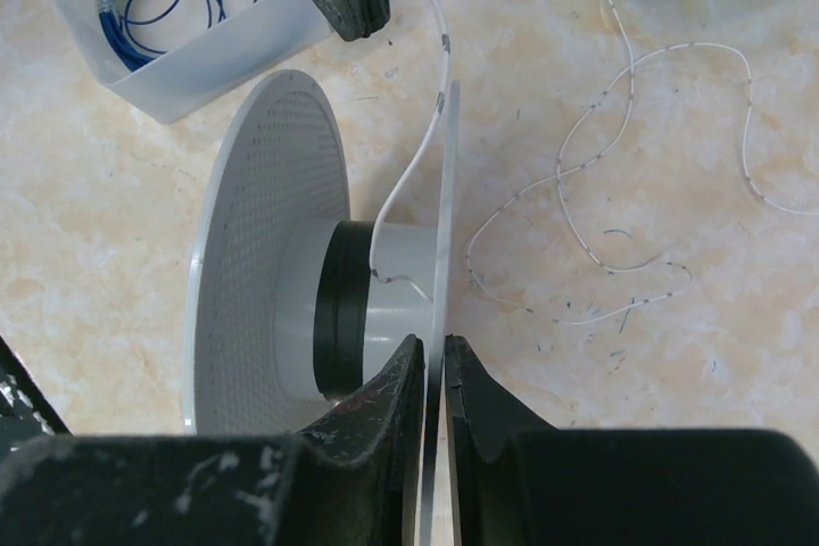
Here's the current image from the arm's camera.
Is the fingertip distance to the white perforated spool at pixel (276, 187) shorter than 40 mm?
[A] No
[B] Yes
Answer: A
